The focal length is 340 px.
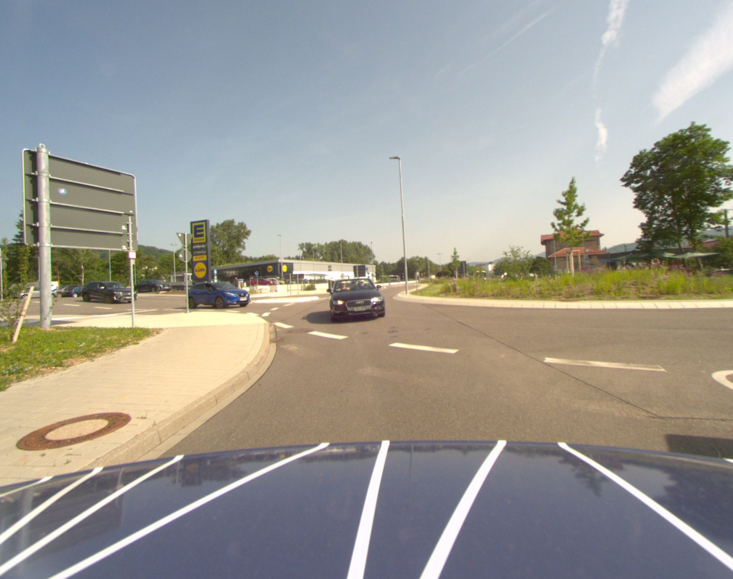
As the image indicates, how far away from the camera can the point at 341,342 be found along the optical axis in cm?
859

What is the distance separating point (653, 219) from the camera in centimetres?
3635

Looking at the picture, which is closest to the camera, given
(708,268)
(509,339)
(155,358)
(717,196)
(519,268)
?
(155,358)

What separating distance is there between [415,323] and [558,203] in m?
14.7

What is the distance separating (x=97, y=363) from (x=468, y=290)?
15.4 m

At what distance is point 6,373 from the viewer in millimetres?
5815

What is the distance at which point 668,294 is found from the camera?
1292cm

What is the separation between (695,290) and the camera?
14.0m

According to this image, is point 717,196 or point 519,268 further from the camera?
point 717,196

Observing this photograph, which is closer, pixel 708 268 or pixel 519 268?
pixel 519 268

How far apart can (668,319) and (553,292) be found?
596 cm

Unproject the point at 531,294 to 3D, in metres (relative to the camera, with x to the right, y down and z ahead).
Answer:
(7.39, 0.23, 14.93)

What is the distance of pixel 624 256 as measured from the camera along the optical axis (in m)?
44.1

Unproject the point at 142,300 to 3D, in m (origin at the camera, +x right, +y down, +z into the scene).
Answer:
(-18.80, 0.88, 30.44)

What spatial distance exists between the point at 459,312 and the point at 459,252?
55946 millimetres

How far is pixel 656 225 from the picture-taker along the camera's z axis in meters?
36.0

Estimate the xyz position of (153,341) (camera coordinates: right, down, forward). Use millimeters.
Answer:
(-5165, 1230, 8824)

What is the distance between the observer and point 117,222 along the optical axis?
42.5 ft

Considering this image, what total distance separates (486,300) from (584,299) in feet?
12.8

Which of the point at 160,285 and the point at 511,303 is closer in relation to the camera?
the point at 511,303

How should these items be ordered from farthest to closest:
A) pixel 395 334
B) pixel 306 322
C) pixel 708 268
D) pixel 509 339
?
pixel 708 268 > pixel 306 322 > pixel 395 334 > pixel 509 339

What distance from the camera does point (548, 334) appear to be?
26.1 ft

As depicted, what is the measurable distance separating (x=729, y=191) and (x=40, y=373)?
5084cm
